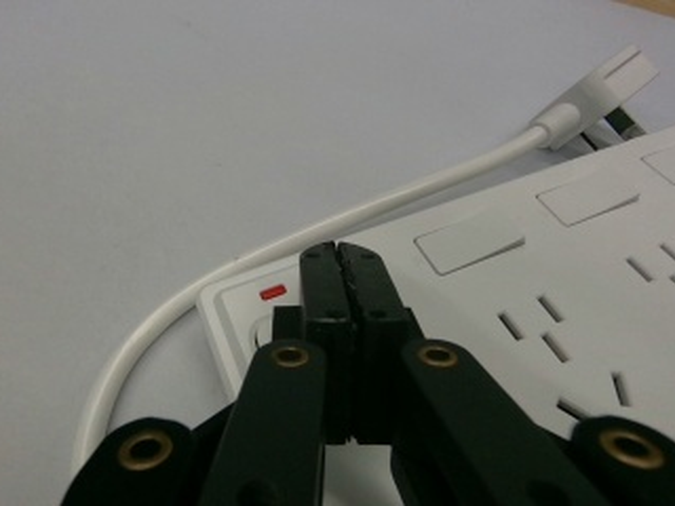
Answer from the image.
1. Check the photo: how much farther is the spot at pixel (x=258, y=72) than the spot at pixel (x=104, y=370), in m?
approximately 0.10 meters
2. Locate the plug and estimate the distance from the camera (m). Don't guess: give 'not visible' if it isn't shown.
(x=602, y=89), 0.17 meters
